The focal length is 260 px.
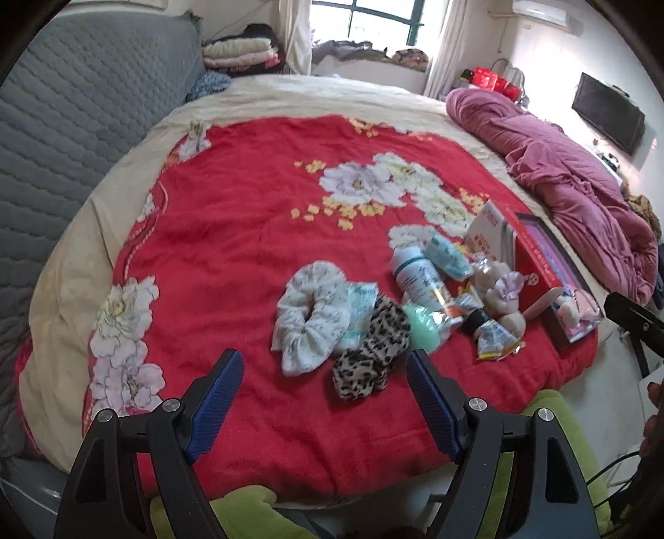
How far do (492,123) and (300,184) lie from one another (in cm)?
100.7

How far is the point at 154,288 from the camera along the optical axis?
0.25 m

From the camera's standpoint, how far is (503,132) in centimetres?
75.1

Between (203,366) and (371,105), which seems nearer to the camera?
(203,366)

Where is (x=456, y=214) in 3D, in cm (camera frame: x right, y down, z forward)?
(24.6, -13.3, 43.4)

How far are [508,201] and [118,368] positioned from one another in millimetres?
837

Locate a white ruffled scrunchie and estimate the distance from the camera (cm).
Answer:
(311,315), 23.1 cm

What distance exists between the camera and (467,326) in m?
0.27

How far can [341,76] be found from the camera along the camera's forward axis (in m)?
2.14

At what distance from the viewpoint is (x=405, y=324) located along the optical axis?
0.22 metres

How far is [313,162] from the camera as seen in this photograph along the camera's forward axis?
482mm

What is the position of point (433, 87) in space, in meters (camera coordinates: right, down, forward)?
(1.260, -2.348, 2.194)

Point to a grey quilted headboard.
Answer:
(71, 108)

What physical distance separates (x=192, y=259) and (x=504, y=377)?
0.41m

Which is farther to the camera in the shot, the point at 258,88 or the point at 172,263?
the point at 258,88

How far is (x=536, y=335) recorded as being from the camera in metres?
0.28

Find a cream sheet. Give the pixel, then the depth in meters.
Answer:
(291, 93), 0.904 meters

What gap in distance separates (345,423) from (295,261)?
0.626 feet

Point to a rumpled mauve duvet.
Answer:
[573,183]

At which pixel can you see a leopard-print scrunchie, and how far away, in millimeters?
(369, 353), 208 millimeters

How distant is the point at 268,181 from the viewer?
1.370 ft

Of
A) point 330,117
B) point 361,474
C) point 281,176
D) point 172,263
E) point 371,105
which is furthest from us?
point 371,105
